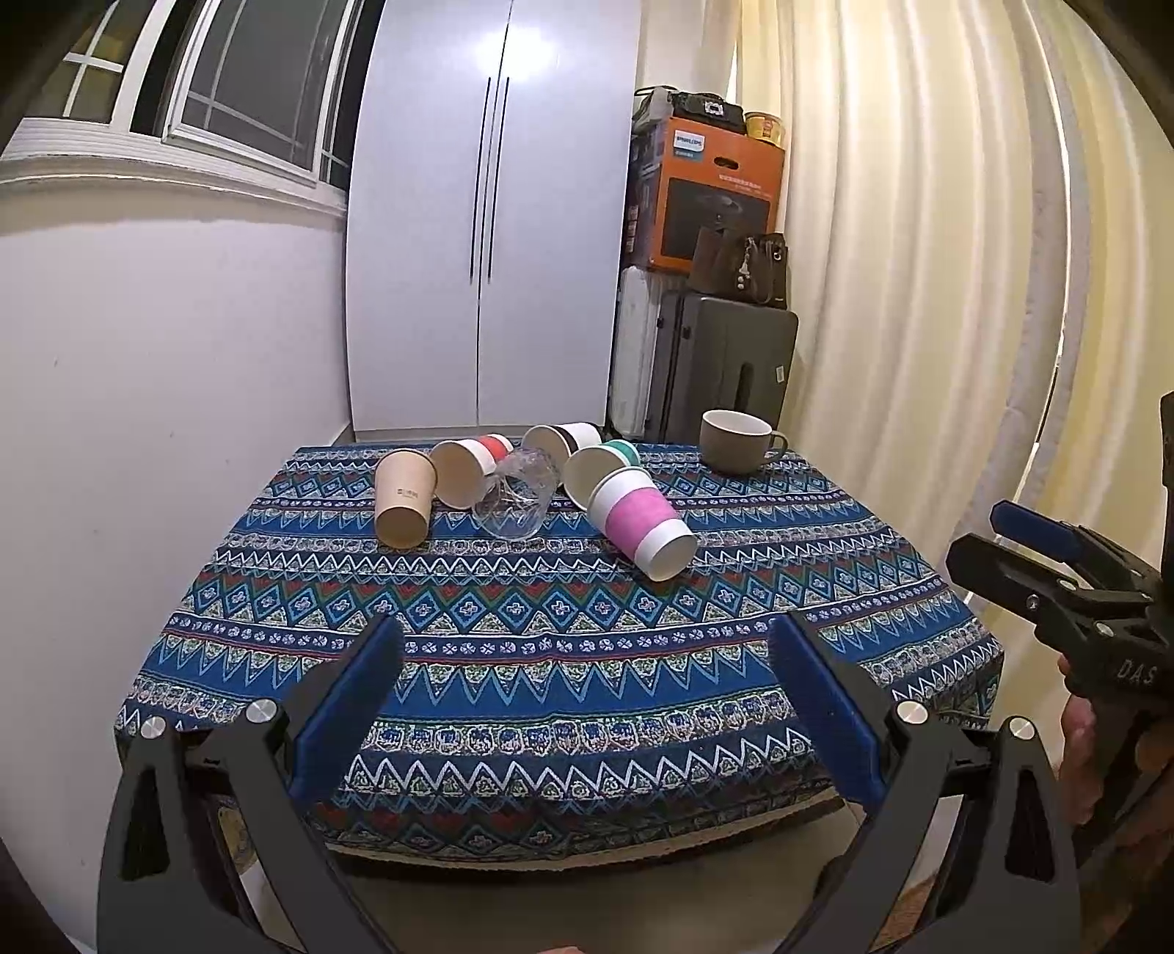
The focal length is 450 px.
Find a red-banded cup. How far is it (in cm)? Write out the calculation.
Pixel: (470, 467)
Endpoints: (470, 438), (478, 501)
Apparent span = √((478 − 470)² + (501 − 438)²) = 64 px
Actual span ≈ 6.5 cm
Depth = focal length × actual span / apparent span = 450 × 6.5 / 64 = 45.7 cm
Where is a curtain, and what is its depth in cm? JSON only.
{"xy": [954, 294], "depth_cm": 68.1}
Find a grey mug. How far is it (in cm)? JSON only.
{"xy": [738, 441], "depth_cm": 57.0}
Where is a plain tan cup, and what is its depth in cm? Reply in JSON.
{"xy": [404, 500], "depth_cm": 38.3}
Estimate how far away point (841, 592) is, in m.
0.389
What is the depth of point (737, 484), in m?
0.581
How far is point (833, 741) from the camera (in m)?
0.073
